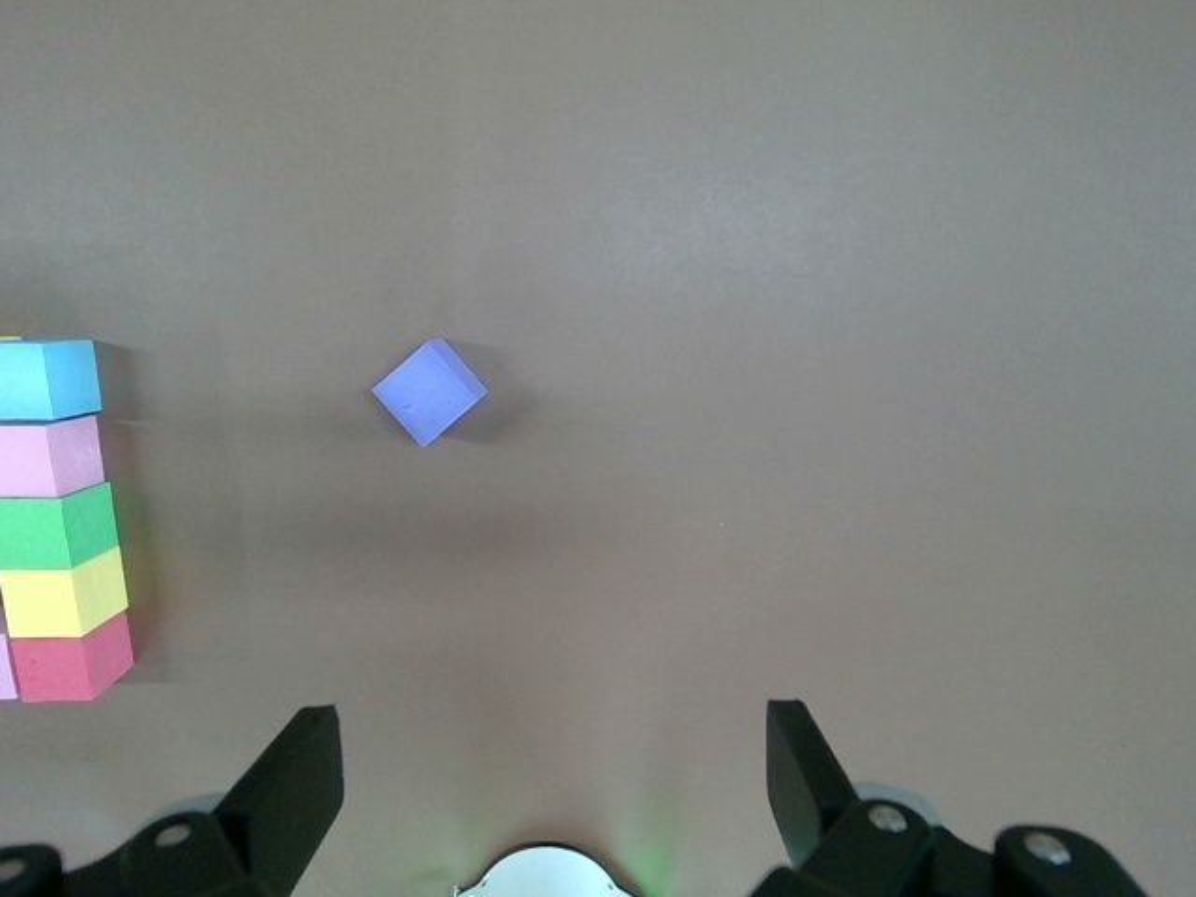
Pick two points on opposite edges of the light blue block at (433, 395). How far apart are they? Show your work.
Physical size: about 6.0 cm
Edges: (404, 361), (455, 420)
Apparent size = sqrt((455 - 404)^2 + (420 - 361)^2) = 78 px
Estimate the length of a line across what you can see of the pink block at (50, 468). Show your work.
Physical size: about 5.7 cm
Edges: (46, 425), (53, 496)
Apparent size = sqrt((53 - 46)^2 + (496 - 425)^2) = 71 px
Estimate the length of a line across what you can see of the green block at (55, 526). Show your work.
Physical size: about 5.9 cm
Edges: (51, 499), (62, 569)
Apparent size = sqrt((62 - 51)^2 + (569 - 499)^2) = 71 px
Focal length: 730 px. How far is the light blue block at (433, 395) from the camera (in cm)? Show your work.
Depth = focal length * physical size / apparent size = 730 * 6.0 / 78 = 56.2 cm
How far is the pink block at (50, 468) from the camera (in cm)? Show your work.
Depth = focal length * physical size / apparent size = 730 * 5.7 / 71 = 58.6 cm
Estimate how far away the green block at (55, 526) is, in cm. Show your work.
Depth = focal length * physical size / apparent size = 730 * 5.9 / 71 = 60.7 cm
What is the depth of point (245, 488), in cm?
63.8
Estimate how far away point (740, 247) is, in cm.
60.0
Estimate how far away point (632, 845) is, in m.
0.717
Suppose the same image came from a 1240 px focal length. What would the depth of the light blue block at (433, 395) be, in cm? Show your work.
Depth = focal length * physical size / apparent size = 1240 * 6.0 / 78 = 95.4 cm
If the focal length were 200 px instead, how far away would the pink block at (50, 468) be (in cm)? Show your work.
Depth = focal length * physical size / apparent size = 200 * 5.7 / 71 = 16.1 cm
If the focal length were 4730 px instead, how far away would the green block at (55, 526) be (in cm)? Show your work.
Depth = focal length * physical size / apparent size = 4730 * 5.9 / 71 = 393.1 cm
